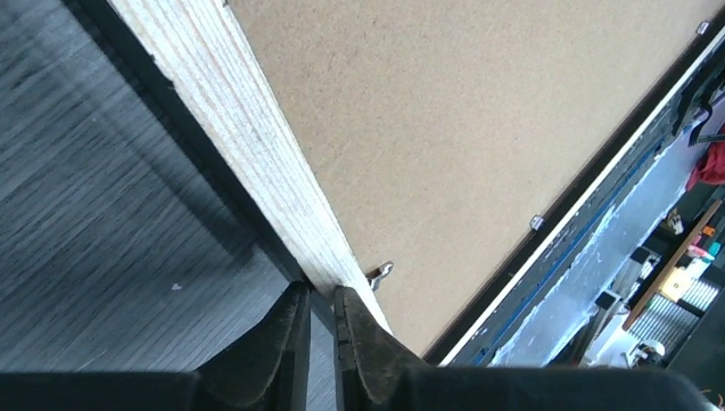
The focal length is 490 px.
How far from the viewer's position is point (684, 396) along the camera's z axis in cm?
3.5

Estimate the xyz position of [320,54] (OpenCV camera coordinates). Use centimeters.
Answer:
(-1.0, -3.6, 12.0)

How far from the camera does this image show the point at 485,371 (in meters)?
0.035

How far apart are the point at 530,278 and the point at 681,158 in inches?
17.65

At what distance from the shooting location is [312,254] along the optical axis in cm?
13.9

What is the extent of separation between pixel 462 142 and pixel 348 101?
0.072 metres

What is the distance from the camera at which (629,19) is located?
10.12 inches

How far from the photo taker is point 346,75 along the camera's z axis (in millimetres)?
131

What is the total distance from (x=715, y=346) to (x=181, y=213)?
13.224ft

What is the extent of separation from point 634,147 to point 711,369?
3590 mm

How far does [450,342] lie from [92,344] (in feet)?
0.738

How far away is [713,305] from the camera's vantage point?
11.153 feet

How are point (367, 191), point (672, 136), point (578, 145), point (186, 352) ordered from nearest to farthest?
point (186, 352), point (367, 191), point (578, 145), point (672, 136)

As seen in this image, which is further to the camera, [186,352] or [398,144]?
[398,144]

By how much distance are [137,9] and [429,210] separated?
0.482 ft

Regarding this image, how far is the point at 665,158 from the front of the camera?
60.7cm

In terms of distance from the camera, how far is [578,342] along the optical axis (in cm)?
102.0

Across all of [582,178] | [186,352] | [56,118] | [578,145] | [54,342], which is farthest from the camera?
[582,178]

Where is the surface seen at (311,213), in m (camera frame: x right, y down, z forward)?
(-0.014, 0.002, 0.130)

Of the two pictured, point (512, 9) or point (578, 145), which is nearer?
point (512, 9)

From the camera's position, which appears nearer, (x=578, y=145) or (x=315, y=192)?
(x=315, y=192)

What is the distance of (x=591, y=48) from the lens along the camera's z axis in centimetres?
24.0

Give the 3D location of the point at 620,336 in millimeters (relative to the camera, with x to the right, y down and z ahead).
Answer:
(580, 296, 1133)
